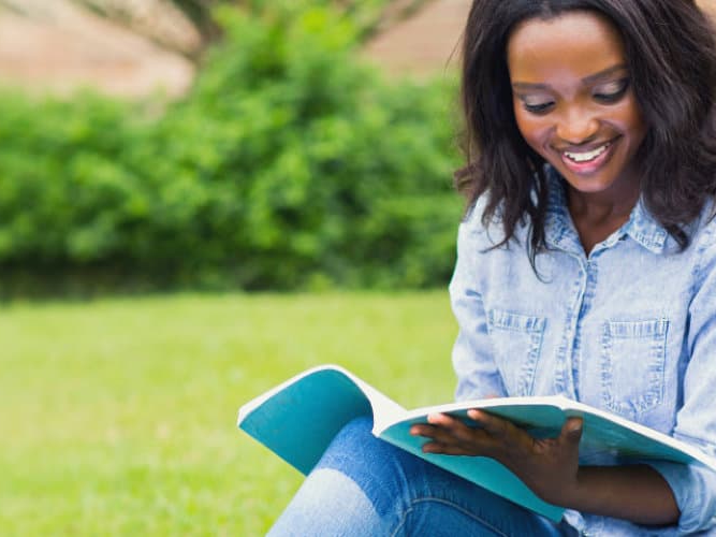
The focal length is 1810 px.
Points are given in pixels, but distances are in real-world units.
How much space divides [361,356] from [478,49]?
12.8 feet

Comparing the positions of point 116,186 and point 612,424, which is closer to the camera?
point 612,424

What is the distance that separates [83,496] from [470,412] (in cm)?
248

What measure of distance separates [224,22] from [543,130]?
6789 mm

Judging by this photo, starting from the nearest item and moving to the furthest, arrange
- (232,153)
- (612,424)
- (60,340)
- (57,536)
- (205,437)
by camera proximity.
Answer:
(612,424)
(57,536)
(205,437)
(60,340)
(232,153)

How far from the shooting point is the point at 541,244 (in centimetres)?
241

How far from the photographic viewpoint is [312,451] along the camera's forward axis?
2554 mm

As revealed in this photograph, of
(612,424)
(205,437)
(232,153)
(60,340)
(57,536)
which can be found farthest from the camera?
(232,153)

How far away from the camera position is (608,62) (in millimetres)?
2233

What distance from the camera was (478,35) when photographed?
7.73 feet

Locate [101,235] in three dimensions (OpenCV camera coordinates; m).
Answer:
(-1.23, -0.16, 8.94)

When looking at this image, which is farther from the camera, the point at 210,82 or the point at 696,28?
the point at 210,82

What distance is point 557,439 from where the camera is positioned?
2079 mm

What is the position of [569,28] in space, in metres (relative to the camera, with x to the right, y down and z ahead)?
(0.26, -0.30, 2.22)

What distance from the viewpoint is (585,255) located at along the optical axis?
7.86ft

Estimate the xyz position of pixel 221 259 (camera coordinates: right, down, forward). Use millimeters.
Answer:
(-657, -44, 8919)

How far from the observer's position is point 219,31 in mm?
10371

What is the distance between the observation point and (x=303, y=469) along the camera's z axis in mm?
2605

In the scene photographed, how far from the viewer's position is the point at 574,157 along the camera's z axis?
230 centimetres

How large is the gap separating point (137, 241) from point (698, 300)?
22.9ft

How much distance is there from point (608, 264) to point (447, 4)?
51.0 ft

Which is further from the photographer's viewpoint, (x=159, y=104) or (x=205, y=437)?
(x=159, y=104)

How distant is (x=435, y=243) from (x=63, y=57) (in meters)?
10.4
